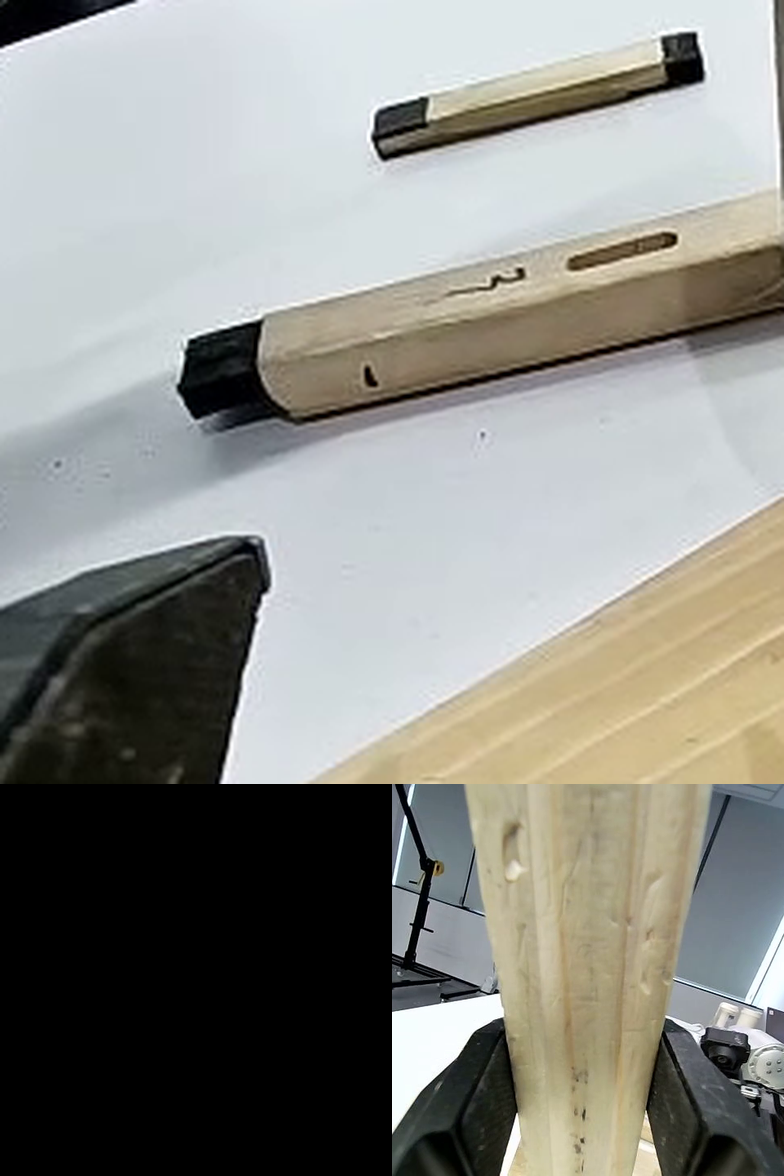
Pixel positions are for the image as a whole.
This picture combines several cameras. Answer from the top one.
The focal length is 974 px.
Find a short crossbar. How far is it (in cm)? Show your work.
Location: (540, 91)
Endpoints: (371, 138), (699, 55)
Size in the image = √((699 - 371)² + (138 - 55)²) = 338 px
Physical size ≈ 14.2 cm
Distance from the camera = focal length × physical size / size in the image = 974 × 14.2 / 338 = 40.9 cm
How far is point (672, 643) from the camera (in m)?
0.177
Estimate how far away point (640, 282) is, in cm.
26.8
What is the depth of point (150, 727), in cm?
7.7
